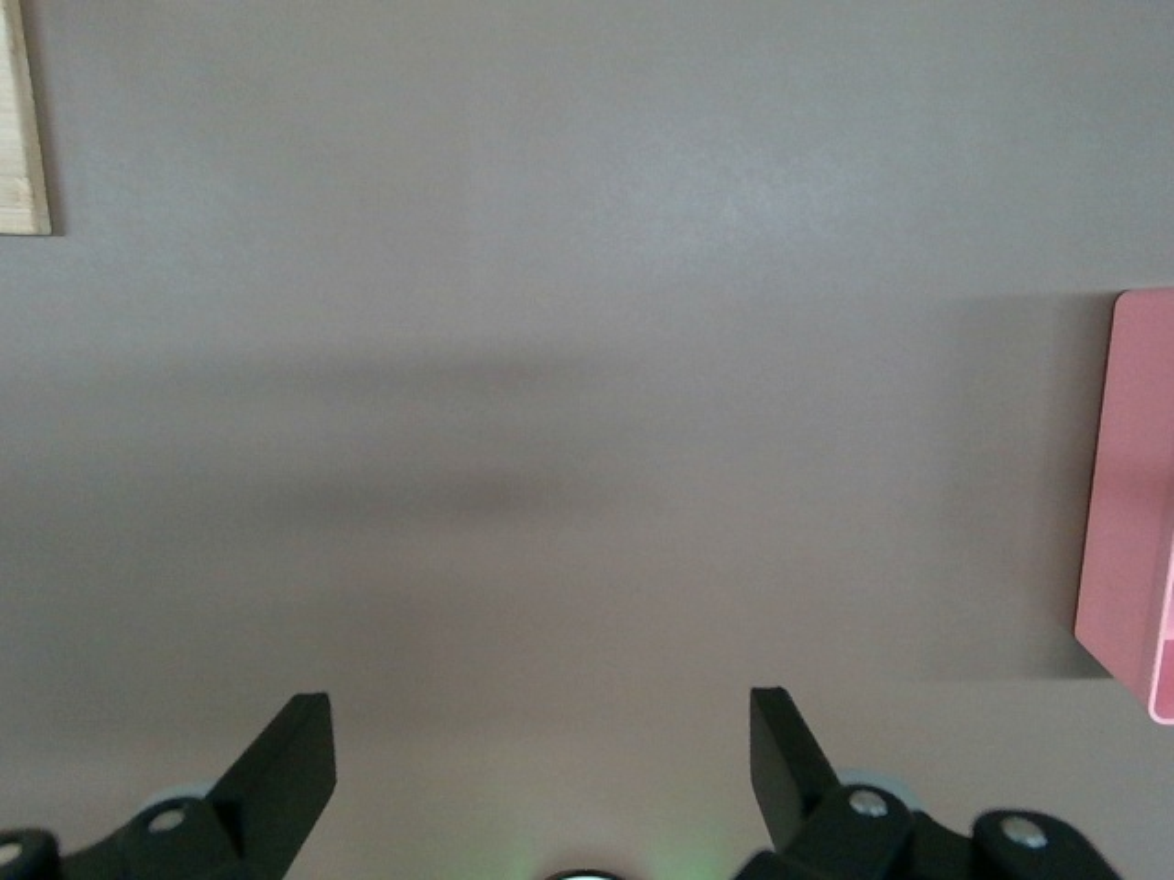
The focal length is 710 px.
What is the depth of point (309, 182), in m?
0.531
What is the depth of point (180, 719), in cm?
63.9
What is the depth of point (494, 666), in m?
0.623
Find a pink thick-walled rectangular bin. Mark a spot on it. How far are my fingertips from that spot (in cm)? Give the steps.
Where the fingertips would meet: pixel (544, 701), depth ~ 16.4 cm
Pink thick-walled rectangular bin: pixel (1123, 613), depth ~ 54.5 cm
Ahead = object depth - fingertip depth = 54.5 - 16.4 = 38.1 cm
Right of the fingertips ~ 42.3 cm
Down from the fingertips ~ 7.2 cm
Total distance = sqrt(ahead**2 + right**2 + down**2) = sqrt(38.1**2 + 42.3**2 + 7.2**2) = 57.4 cm
